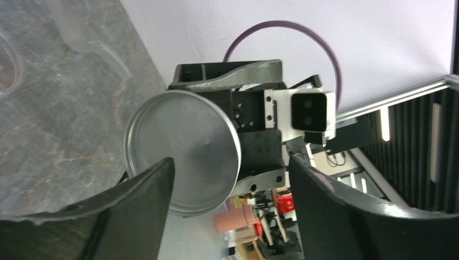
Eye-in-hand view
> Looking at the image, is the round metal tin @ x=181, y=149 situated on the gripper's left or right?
left
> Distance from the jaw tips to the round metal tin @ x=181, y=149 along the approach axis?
12 mm
